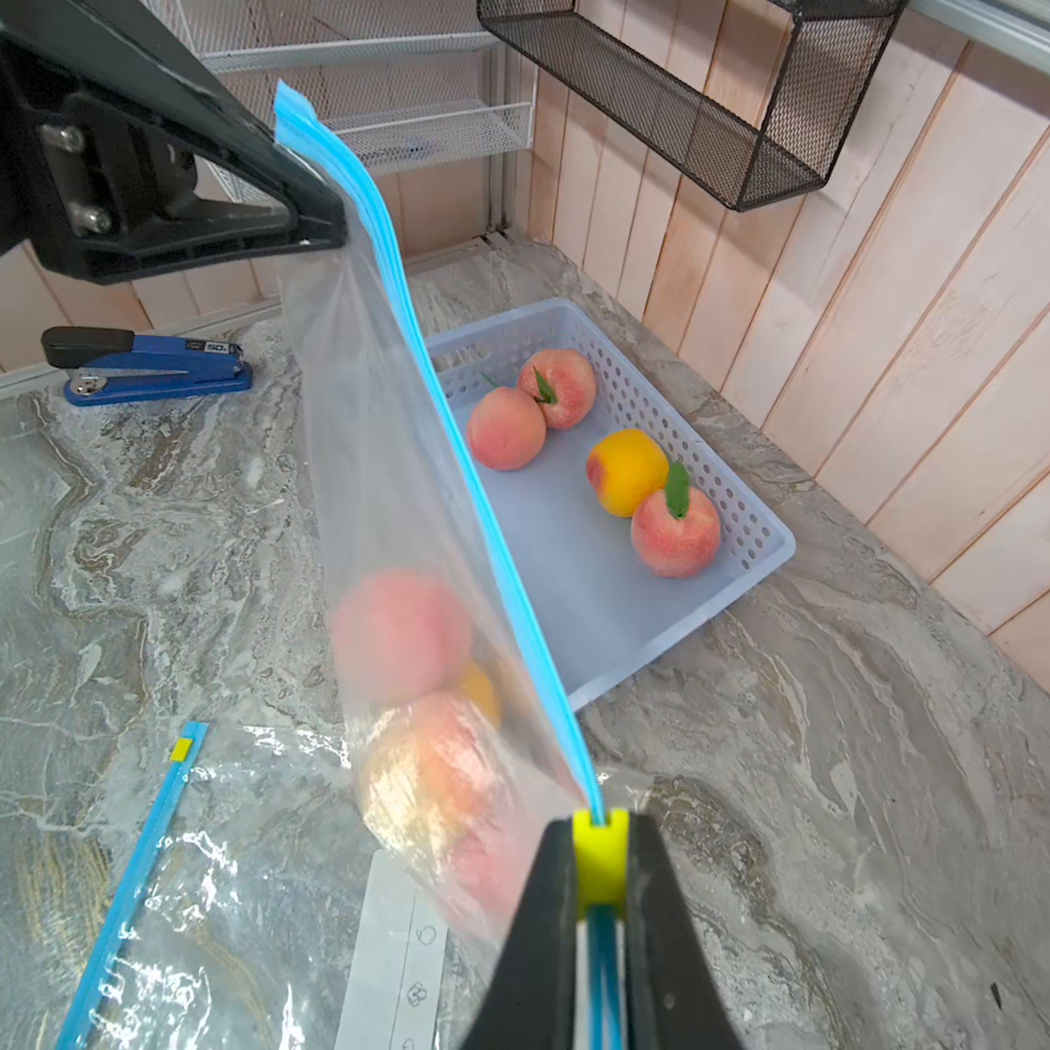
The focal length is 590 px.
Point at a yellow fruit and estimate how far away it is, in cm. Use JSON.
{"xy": [625, 461], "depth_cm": 52.4}
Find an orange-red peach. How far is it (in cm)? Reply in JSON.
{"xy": [677, 544], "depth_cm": 48.9}
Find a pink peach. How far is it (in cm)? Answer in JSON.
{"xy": [508, 424], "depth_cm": 53.2}
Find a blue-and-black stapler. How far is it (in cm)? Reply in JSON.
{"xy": [123, 366], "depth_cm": 53.6}
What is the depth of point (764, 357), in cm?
64.5
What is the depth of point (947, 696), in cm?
50.8
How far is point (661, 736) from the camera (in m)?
0.450
